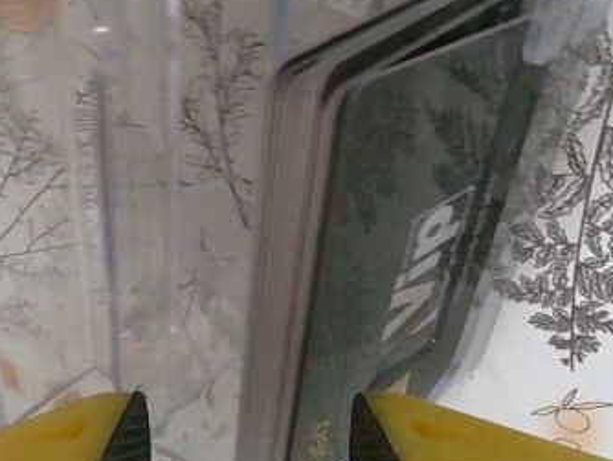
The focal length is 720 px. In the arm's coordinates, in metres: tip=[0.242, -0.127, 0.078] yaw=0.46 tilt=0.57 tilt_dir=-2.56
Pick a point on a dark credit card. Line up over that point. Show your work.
Dark credit card: pixel (413, 256)
Where the gripper would land: (292, 369)
Gap right in the image ≈ 0.009 m
Gap up in the image ≈ 0.009 m
Image right, in the arm's axes = (cos(yaw), sin(yaw)) = (cos(0.46), sin(0.46)) = (0.896, 0.444)
Image up, in the arm's axes = (-sin(yaw), cos(yaw)) = (-0.444, 0.896)
Move = gap right × image right + gap up × image up = 0.009 × (0.896, 0.444) + 0.009 × (-0.444, 0.896) = (0.004, 0.012) m
New position = tip + move = (0.242, -0.127) + (0.004, 0.012) = (0.246, -0.115) m
Distance to move = √(0.004² + 0.012²) = 0.013 m
Already lined up (within 0.02 m)? 0.013 < 0.02, so yes
